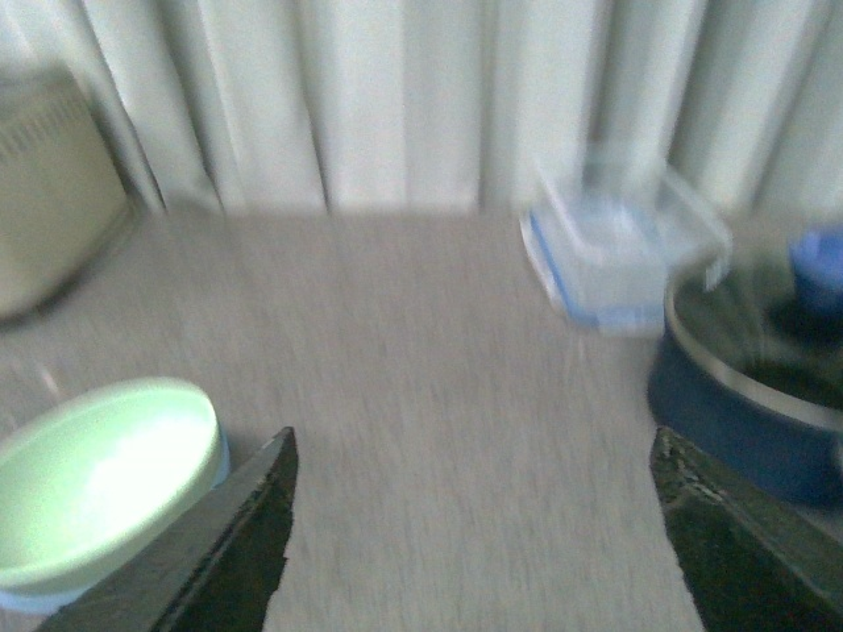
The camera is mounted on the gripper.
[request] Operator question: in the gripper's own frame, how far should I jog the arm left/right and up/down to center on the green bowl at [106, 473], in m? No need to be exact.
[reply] The in-plane displacement from the gripper axis to the green bowl at [106, 473] amounts to 0.21 metres to the left and 0.18 metres down.
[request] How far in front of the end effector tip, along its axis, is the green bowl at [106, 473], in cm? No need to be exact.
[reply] About 16 centimetres.
